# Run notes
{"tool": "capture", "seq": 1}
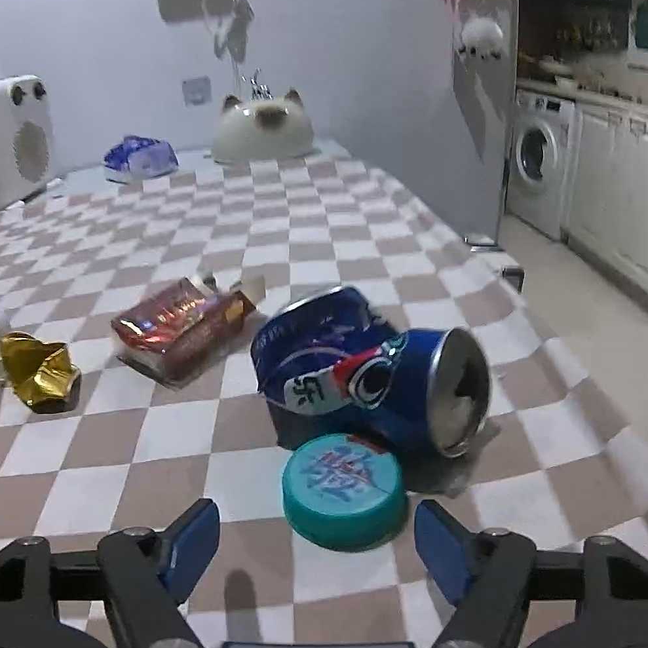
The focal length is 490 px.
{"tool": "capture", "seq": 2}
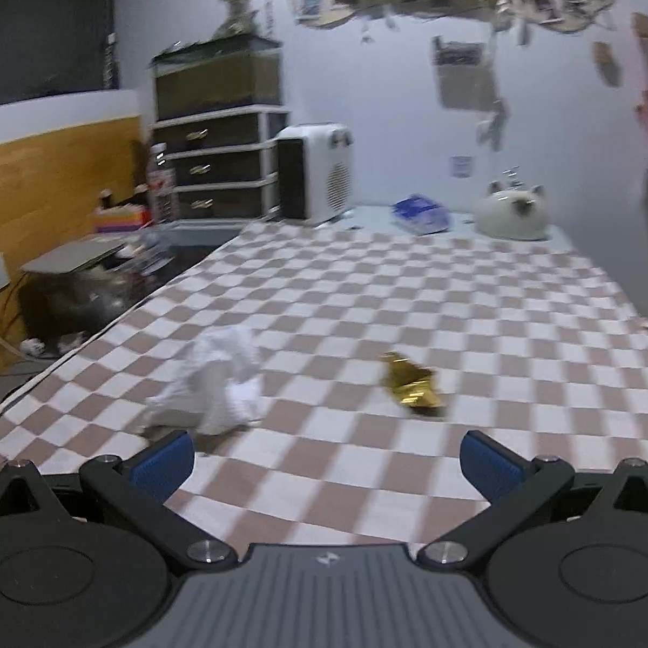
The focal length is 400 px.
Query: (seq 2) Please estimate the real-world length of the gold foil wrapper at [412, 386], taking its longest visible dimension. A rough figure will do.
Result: roughly 63 millimetres
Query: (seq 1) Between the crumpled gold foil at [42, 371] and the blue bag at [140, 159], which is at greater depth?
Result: the blue bag
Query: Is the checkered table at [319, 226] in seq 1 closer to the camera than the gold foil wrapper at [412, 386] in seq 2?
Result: no
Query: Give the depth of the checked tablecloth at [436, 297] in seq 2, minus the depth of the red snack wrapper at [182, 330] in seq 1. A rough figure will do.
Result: 279 millimetres
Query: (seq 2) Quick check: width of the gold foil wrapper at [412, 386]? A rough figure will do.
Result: roughly 41 millimetres
